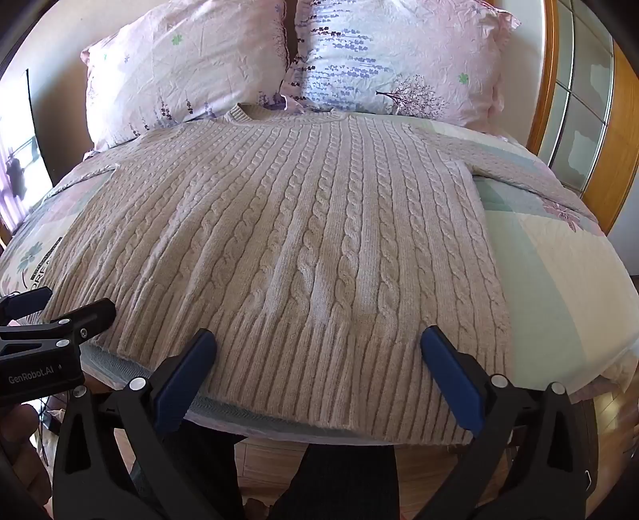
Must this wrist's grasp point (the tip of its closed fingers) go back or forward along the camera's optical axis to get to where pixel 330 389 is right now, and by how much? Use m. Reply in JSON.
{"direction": "back", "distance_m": 0.029}

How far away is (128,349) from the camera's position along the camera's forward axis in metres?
0.096

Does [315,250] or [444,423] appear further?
[315,250]

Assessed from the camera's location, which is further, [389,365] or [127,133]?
[127,133]

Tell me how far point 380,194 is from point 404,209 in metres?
0.027

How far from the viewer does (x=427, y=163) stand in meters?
0.264

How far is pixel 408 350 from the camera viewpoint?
4.51 inches

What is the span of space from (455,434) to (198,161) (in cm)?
34.9

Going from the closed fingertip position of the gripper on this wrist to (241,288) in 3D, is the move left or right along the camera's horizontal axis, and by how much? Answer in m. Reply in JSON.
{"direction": "left", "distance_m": 0.046}

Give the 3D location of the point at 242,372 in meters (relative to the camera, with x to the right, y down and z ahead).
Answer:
(-0.036, 0.053, 0.103)

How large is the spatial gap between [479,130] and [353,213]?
467mm

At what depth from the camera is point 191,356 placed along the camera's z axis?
8.6 cm

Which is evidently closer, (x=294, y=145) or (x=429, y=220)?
(x=429, y=220)

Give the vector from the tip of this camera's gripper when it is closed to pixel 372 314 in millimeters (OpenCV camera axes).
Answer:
(28, -7, -1)

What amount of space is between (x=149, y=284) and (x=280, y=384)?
0.099 metres

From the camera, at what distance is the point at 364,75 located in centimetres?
35.5

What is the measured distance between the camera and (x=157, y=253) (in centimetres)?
14.6

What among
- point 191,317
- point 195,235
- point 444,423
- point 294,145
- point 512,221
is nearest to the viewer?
point 444,423

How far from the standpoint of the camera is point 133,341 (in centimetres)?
10.0

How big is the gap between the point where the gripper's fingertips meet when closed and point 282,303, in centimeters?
2.4

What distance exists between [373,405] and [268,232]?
130 mm

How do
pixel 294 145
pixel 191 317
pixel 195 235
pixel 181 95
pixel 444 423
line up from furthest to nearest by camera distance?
pixel 181 95, pixel 294 145, pixel 195 235, pixel 191 317, pixel 444 423

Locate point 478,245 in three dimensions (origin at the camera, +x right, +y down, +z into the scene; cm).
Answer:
(12.7, -1.1, 16.6)

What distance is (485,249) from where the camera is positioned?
164 mm

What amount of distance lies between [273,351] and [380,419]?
0.061m

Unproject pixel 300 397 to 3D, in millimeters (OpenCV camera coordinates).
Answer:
(-8, 61, 98)

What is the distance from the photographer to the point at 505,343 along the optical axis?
11.0 centimetres
